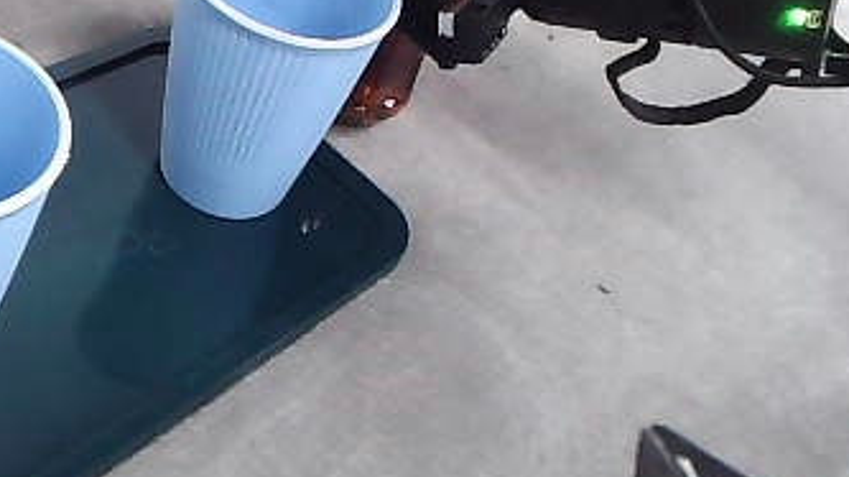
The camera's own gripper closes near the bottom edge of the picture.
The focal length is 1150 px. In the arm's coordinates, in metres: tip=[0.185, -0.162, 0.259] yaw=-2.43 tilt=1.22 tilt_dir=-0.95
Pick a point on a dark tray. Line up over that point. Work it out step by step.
Dark tray: pixel (141, 304)
Where the gripper would land: below the image
Offset right in the image ≈ -0.005 m
Offset up in the image ≈ 0.233 m
Image right, in the arm's axes = (cos(yaw), sin(yaw)) = (cos(-2.43), sin(-2.43)) = (-0.757, -0.653)
Image up, in the arm's axes = (-sin(yaw), cos(yaw)) = (0.653, -0.757)
Move = offset right · image right + offset up · image up = -0.005 · (-0.757, -0.653) + 0.233 · (0.653, -0.757) = (0.156, -0.173) m
Goal = tip + move = (0.185, -0.162) + (0.156, -0.173) = (0.341, -0.335) m
Length of the move = √(0.156² + (-0.173)²) = 0.233 m
Lined up already (within 0.02 m)? 0.233 ≥ 0.02, so no
